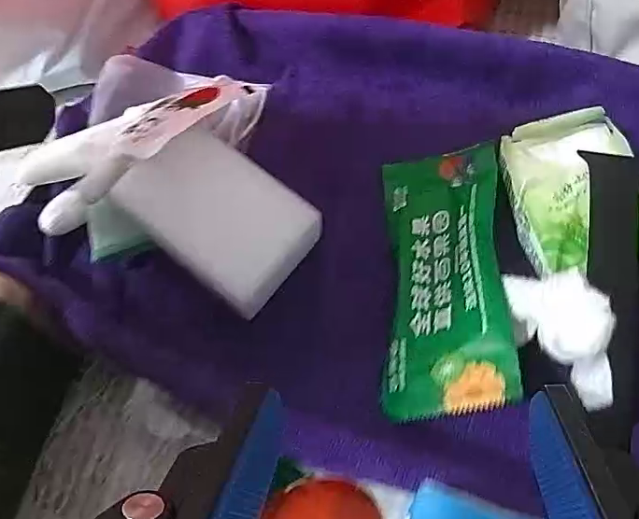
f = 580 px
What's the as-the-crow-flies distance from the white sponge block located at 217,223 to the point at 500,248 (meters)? 0.116 meters or so.
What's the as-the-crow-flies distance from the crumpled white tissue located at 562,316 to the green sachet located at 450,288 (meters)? 0.052 meters or so.
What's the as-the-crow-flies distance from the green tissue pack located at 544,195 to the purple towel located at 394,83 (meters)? 0.121 meters or so.
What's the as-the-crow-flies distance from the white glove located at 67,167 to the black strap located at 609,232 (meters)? 0.255 meters or so.
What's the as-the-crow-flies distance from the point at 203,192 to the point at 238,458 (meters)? 0.163 meters or so.
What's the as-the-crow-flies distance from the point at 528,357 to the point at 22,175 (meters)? 0.255 meters or so.
